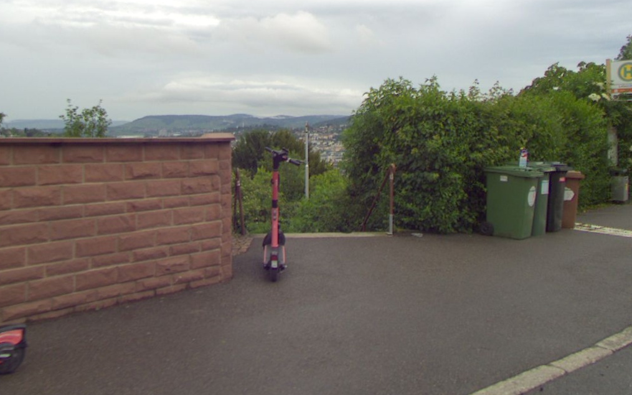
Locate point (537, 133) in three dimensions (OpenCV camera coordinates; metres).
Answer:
(3.72, -1.09, 11.22)

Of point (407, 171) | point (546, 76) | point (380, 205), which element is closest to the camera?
point (407, 171)

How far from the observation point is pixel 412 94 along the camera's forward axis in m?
9.55

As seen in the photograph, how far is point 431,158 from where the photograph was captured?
8.98 m

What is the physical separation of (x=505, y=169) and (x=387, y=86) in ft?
8.74

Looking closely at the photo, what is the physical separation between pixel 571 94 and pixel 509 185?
220 inches

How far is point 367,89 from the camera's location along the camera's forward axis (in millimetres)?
11391

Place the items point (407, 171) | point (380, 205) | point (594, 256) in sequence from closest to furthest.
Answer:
point (594, 256) < point (407, 171) < point (380, 205)

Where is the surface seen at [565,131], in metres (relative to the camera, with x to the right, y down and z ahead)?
(4.68, -1.25, 12.60)

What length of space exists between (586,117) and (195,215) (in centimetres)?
1061

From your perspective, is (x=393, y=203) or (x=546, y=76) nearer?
(x=393, y=203)

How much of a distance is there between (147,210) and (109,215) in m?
0.41

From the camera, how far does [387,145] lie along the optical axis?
919 centimetres

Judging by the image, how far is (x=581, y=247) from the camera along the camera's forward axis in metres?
8.66

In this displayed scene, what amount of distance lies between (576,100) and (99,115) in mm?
23275

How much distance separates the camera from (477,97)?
393 inches

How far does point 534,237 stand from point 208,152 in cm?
540

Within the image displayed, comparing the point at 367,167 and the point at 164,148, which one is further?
the point at 367,167

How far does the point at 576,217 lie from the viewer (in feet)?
38.9

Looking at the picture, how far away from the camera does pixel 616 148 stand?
49.4ft

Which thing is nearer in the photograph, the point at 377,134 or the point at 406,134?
the point at 406,134

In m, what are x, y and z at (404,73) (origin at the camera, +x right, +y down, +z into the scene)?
(1.45, -2.02, 10.62)

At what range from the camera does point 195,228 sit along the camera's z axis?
571 cm
